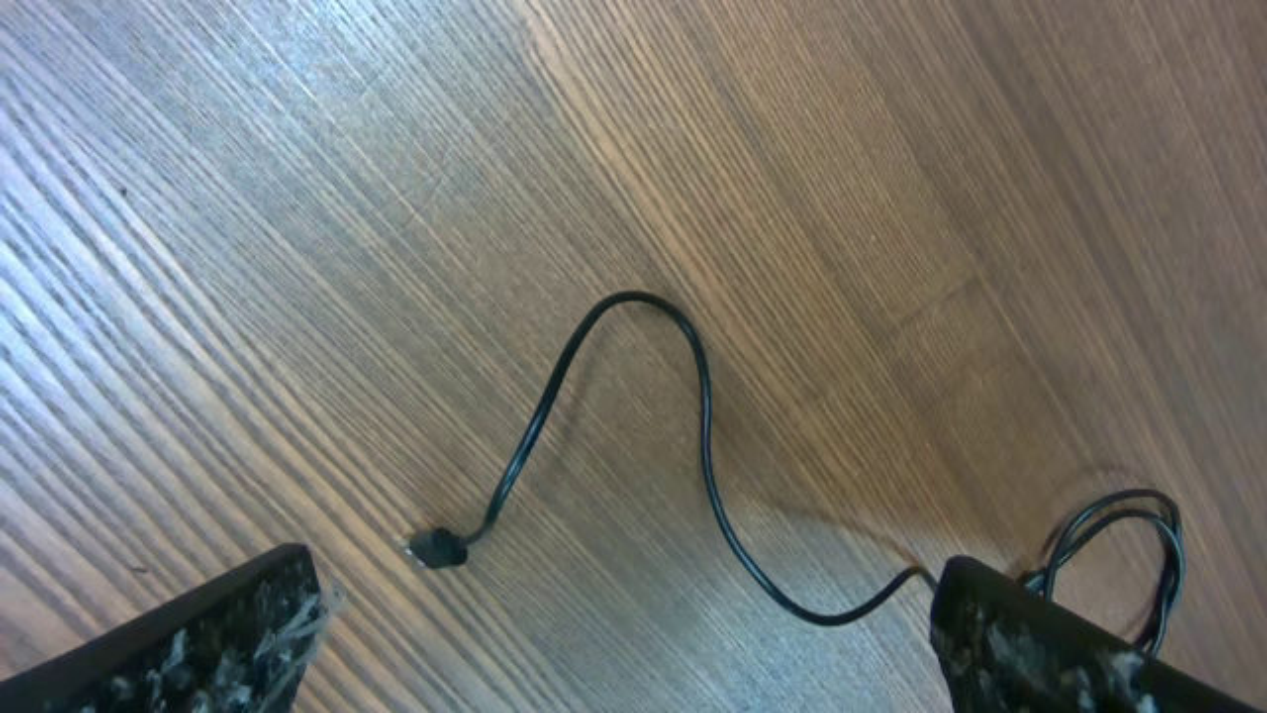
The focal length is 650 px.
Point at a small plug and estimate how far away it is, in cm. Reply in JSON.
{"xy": [438, 547], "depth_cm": 22.4}
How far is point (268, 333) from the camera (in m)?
0.20
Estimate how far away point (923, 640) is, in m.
0.28
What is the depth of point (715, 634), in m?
0.26
